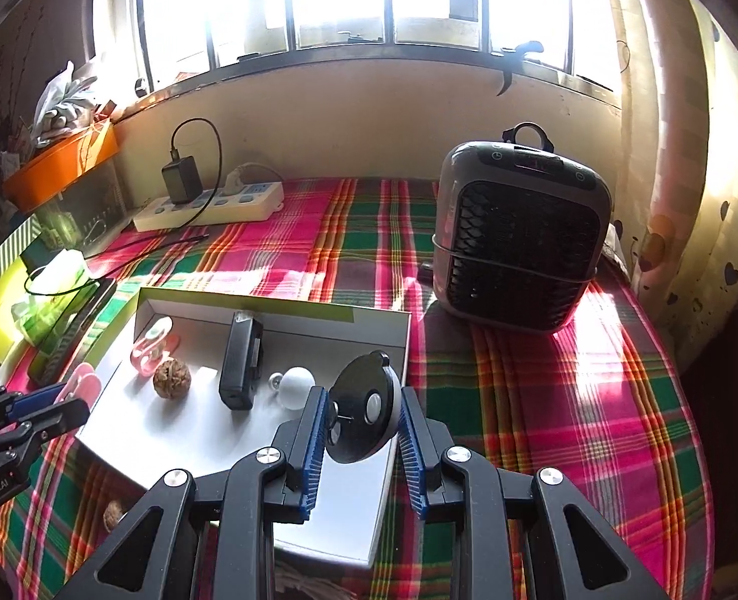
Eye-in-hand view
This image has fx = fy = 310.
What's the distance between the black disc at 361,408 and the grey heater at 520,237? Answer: Best guess: 13.8 centimeters.
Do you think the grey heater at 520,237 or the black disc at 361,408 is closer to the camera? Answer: The black disc is nearer.
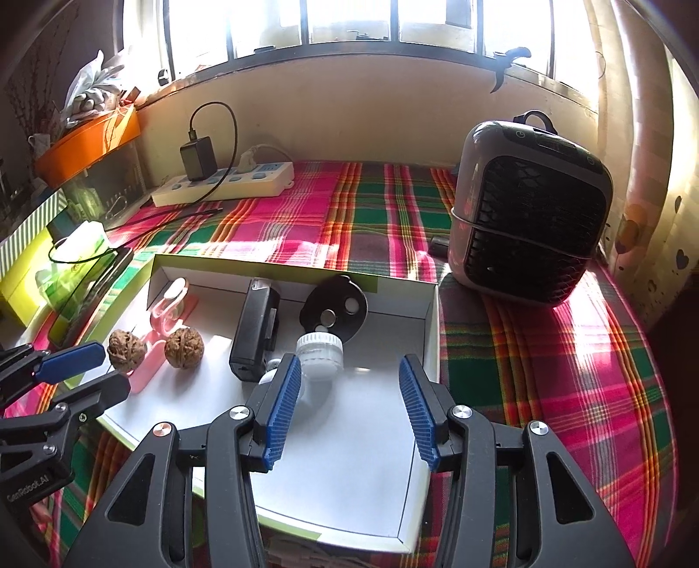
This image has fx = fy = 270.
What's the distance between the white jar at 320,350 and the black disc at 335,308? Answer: Best guess: 3.0 centimeters.
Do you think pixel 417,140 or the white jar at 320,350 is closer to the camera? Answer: The white jar at 320,350 is nearer.
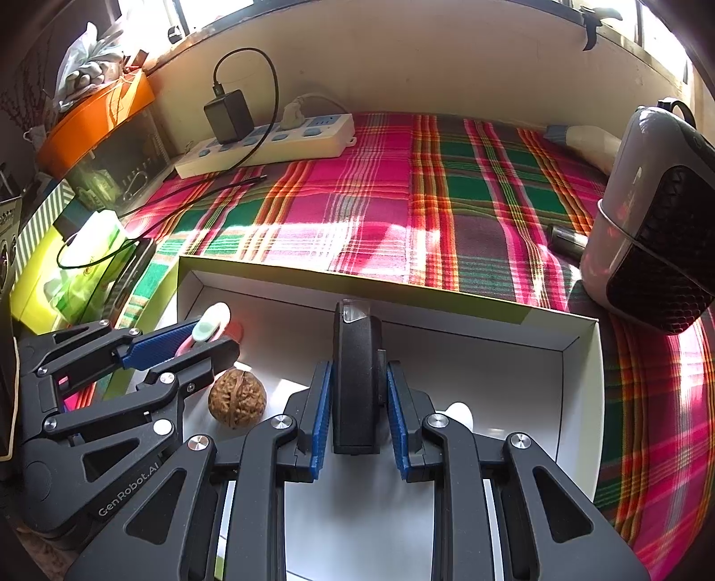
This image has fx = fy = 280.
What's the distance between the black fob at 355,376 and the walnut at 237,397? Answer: Best guess: 5.5 centimeters.
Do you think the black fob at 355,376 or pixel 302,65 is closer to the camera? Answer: The black fob at 355,376 is nearer.
